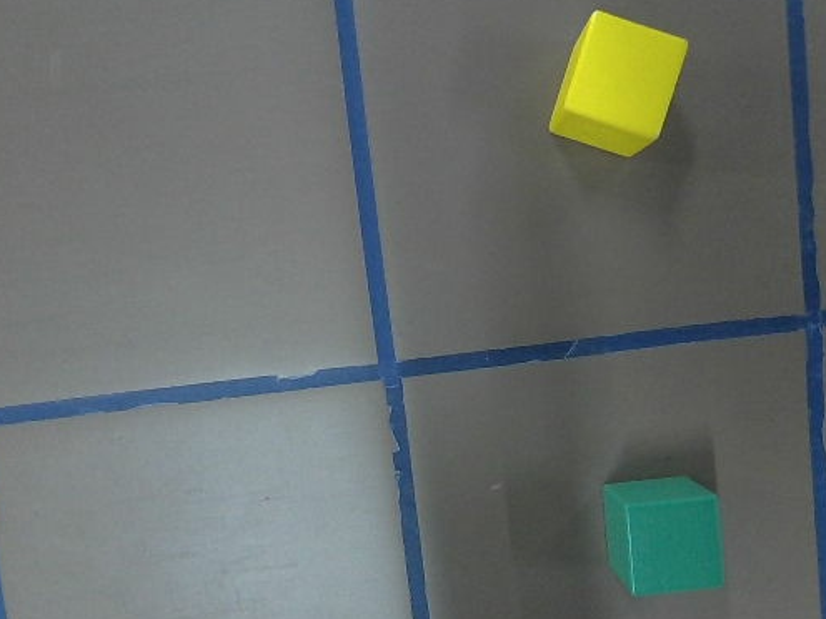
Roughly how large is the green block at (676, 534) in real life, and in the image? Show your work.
True size ≈ 6.1 cm
Edge pixels: (607, 541), (719, 530)
Size in the image = √((719 − 607)² + (541 − 530)²) = 113 px
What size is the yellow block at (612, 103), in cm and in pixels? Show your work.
True size ≈ 6.2 cm
Edge pixels: (598, 147), (638, 24)
Size in the image = √((638 − 598)² + (147 − 24)²) = 129 px
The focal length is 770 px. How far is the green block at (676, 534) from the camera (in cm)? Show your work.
Distance = focal length × true size ÷ size in the image = 770 × 6.1 ÷ 113 = 41.6 cm
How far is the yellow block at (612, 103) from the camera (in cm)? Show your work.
Distance = focal length × true size ÷ size in the image = 770 × 6.2 ÷ 129 = 37.0 cm
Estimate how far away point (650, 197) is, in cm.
42.8
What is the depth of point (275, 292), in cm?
42.6
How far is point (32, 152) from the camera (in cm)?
41.5
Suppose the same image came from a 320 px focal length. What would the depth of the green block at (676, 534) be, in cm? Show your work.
Distance = focal length × true size ÷ size in the image = 320 × 6.1 ÷ 113 = 17.3 cm
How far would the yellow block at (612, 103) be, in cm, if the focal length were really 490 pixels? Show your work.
Distance = focal length × true size ÷ size in the image = 490 × 6.2 ÷ 129 = 23.6 cm
